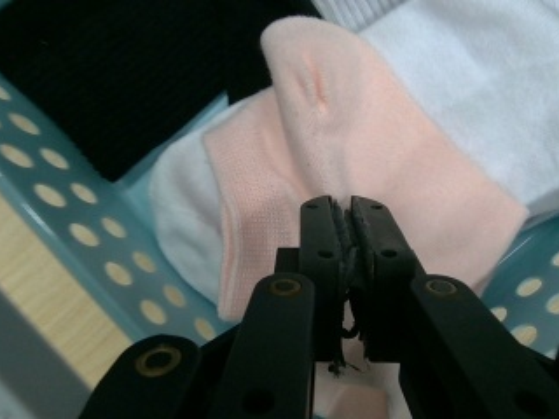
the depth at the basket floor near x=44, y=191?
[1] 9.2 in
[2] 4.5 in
[2]

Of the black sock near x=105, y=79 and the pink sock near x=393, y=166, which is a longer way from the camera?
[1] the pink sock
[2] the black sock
[2]

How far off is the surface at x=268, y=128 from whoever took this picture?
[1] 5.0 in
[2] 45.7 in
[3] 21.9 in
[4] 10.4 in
[1]

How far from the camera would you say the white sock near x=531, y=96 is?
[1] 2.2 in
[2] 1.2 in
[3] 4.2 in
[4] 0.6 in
[3]

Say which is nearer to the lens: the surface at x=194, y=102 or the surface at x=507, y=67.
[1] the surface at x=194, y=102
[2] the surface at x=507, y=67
[2]

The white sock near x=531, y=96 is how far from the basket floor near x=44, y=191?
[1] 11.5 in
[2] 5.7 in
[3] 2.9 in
[2]

